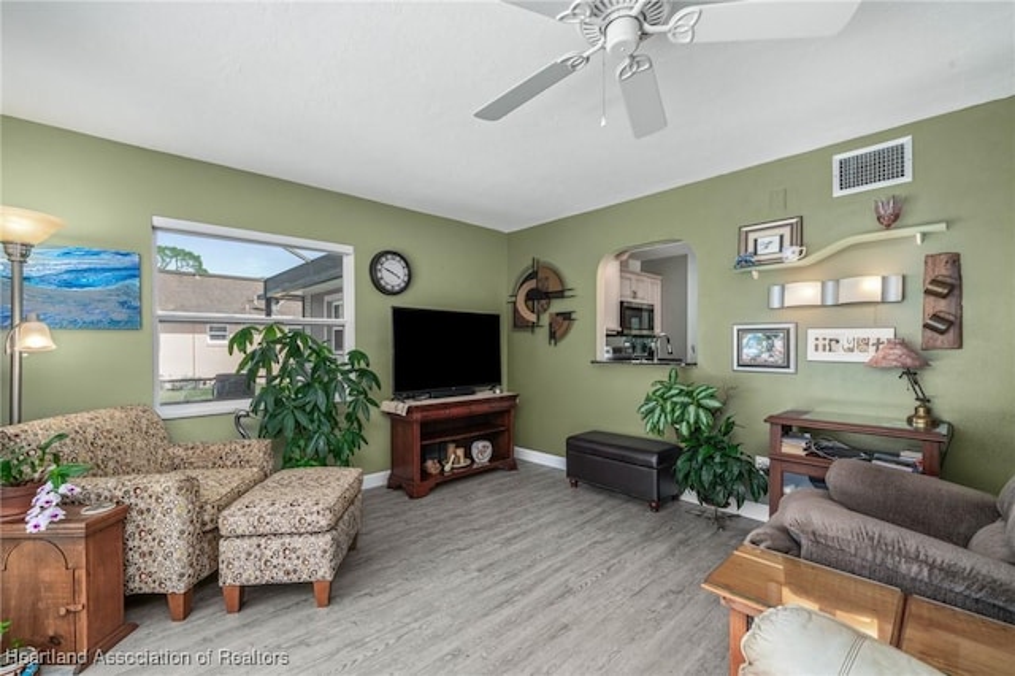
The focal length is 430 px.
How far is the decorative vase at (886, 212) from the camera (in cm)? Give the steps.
Edge pixels: (888, 196), (888, 229)
Physical size ≈ 19.6 cm
Apparent size = 229 - 196 = 33 px
Distance from the camera = focal length · physical size / apparent size = 430 · 19.6 / 33 = 255.4 cm
